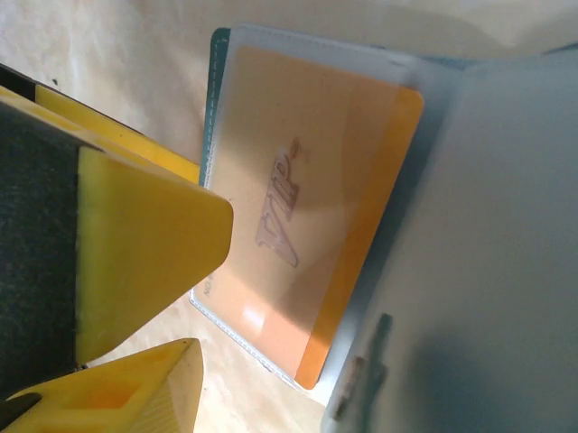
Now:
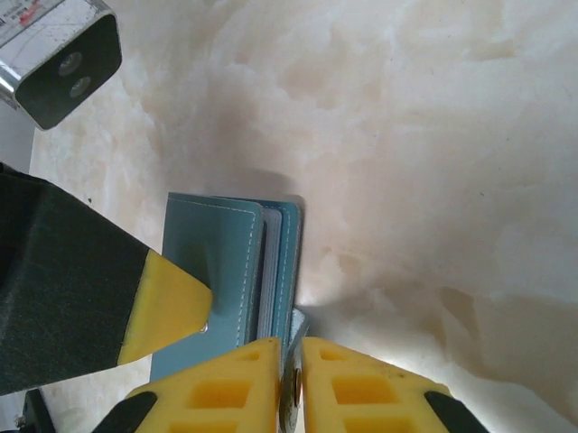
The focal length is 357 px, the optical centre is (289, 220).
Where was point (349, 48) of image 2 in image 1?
out of view
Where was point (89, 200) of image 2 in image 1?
[55, 82]
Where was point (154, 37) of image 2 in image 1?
out of view
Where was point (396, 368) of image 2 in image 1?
on the gripper
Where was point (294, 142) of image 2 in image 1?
out of view
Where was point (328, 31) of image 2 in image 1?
out of view
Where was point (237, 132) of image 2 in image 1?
out of view
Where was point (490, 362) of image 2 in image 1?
out of view
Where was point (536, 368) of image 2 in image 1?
out of view
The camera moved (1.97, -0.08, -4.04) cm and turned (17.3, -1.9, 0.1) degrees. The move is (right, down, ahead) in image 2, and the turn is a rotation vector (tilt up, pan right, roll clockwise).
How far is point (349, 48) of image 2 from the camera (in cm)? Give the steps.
Same point in image 1: out of view, so can't triangulate
Depth ≈ 12.7 cm
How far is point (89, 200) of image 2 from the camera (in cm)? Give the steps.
Same point in image 1: (55, 82)
Lens distortion: small
With the camera's turn undone = (55, 82) rotated by (-17.3, 1.9, -0.1) degrees = (86, 198)
Parallax in x = 86 − 89 = -3 px, too small to triangulate
Depth ≈ 29.3 cm
